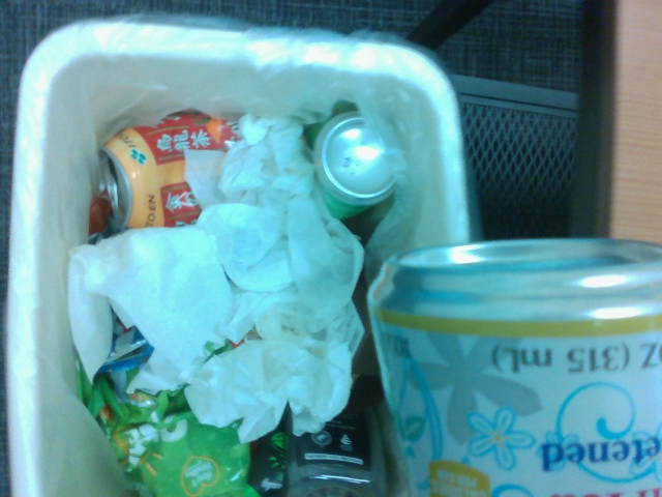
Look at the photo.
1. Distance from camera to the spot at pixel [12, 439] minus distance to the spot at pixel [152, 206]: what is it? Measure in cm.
Something like -10.4 cm.
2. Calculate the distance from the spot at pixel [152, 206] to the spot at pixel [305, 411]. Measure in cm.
Estimated: 15.2 cm.
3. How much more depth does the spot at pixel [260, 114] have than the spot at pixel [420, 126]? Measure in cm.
6.1 cm.
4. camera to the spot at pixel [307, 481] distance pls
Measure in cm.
35.5 cm.
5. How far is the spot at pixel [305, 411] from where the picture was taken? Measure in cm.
Looks like 37.4 cm.
